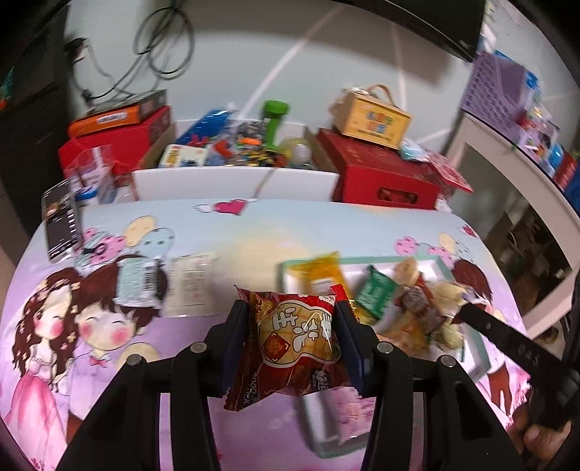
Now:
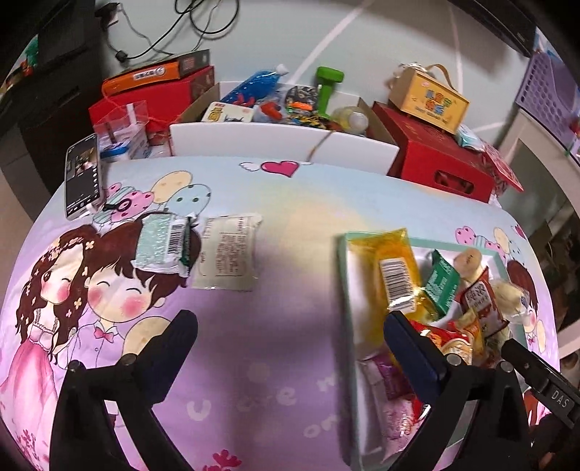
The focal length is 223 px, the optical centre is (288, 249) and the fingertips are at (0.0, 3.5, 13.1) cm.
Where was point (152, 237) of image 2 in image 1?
[129, 278]
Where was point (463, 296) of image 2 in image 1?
[402, 300]
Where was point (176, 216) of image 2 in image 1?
[148, 259]
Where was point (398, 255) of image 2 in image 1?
[327, 276]
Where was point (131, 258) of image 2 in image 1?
[113, 296]
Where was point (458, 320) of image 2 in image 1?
[396, 322]
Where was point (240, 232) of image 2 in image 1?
[200, 269]
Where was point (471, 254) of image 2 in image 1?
[408, 263]
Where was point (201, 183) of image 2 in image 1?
[164, 227]
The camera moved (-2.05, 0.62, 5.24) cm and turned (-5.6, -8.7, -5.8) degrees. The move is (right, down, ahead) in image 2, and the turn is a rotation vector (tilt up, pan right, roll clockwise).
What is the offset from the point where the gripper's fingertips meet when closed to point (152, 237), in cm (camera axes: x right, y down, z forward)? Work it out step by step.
Match in image 1: (129, 278)
Lens distortion: too large to triangulate
Depth ≈ 19.5 cm
Right of the camera ≈ -13.8 cm
Down from the camera ≈ -1.2 cm
From the fingertips = (right, down, depth) - fingertips = (-13.8, -1.2, 19.5) - (0.0, 3.5, 13.1) = (-13.8, -4.7, 6.4) cm
If I closed now, would that point be between the fingertips? no
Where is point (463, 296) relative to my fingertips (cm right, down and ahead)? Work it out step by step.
Match in image 1: (402, 300)
Lens distortion: too large to triangulate
Depth ≈ 21.2 cm
Right of the camera ≈ 22.0 cm
Down from the camera ≈ 5.9 cm
From the fingertips = (right, down, depth) - fingertips = (22.0, 5.9, 21.2) - (0.0, 3.5, 13.1) = (22.0, 2.4, 8.1) cm
If I closed now, would that point be between the fingertips? no
